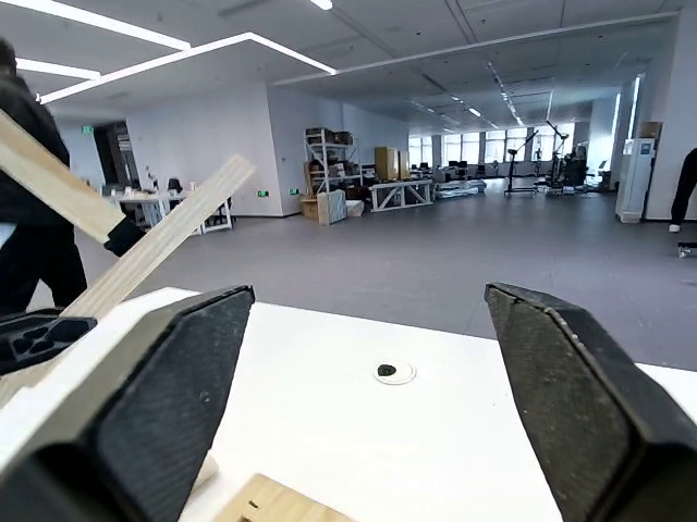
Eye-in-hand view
Operator: Does the surface at (382,325) sit beyond the 140 cm mark from the camera?
Robot: no
Operator: Please give distance of the surface at (382,325) from the surface at (253,368). Reply in plain English.
Robot: In the real scene, the surface at (382,325) and the surface at (253,368) are separated by 22.1 cm, point to point.
Operator: Along the viewing direction, how far away is the surface at (253,368)? Reply in plain English.
Robot: Relative to the camera, the surface at (253,368) sits at a depth of 48.8 cm.
Operator: Which of the surface at (611,471) and the surface at (391,371) is the camera farther from? Reply in plain English.
Robot: Ranking the surface at (611,471) and the surface at (391,371) by depth, the farther comes out as the surface at (391,371).
Operator: Determine the additional camera distance of the surface at (63,384) over the surface at (471,442). Reply in plain English.
Robot: The surface at (63,384) is more remote from the camera than the surface at (471,442) by 15.1 cm.
